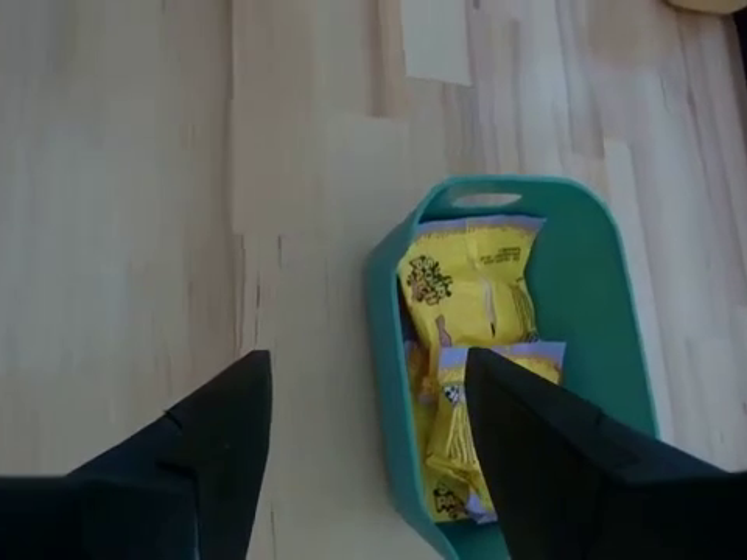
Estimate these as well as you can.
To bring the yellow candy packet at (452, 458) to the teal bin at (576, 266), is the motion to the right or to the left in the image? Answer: right
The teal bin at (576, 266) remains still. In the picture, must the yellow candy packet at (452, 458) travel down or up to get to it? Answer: up
